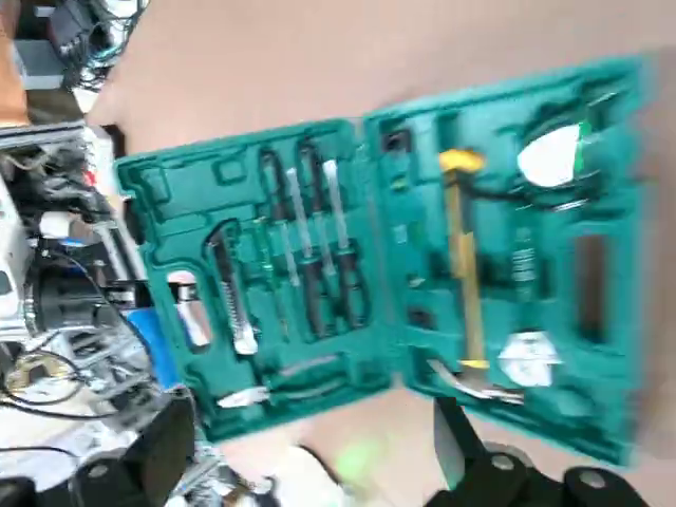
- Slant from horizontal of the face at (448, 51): 0°
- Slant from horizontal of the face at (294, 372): 70°
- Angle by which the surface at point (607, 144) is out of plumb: 88°
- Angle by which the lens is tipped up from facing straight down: 49°
